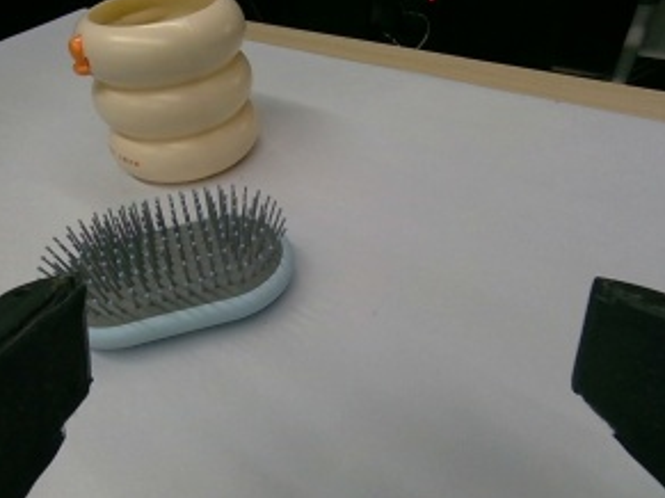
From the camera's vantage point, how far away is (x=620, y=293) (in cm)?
7.8

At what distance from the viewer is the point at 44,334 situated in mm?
67

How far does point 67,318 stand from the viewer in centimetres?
7.3

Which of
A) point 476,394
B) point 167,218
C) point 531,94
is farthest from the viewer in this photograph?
point 531,94

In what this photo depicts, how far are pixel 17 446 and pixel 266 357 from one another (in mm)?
156

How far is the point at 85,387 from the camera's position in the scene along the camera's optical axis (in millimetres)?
80

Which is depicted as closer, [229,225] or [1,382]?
[1,382]

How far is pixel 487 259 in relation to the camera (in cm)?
25.9

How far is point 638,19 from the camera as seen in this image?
1362 millimetres

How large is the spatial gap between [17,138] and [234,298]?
0.288 meters

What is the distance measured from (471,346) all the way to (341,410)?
0.064 meters

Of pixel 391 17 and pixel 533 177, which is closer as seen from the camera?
pixel 533 177

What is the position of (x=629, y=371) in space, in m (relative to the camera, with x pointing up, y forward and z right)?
(-0.018, 0.076, 0.043)

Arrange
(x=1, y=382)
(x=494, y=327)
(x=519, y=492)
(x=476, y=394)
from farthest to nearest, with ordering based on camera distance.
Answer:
(x=494, y=327), (x=476, y=394), (x=519, y=492), (x=1, y=382)

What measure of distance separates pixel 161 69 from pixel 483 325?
8.24 inches

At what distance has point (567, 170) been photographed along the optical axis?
31.3cm

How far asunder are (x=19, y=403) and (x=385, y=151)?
298 mm

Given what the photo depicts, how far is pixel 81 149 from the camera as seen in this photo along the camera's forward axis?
36.0cm

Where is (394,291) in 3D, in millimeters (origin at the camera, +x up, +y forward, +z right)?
(-20, 244, 29)

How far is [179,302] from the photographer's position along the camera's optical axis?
21.5 cm

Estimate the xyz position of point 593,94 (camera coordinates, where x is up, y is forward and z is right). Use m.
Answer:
(0.124, 0.422, 0.208)

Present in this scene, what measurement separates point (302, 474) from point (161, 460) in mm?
54

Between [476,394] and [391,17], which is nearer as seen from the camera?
[476,394]
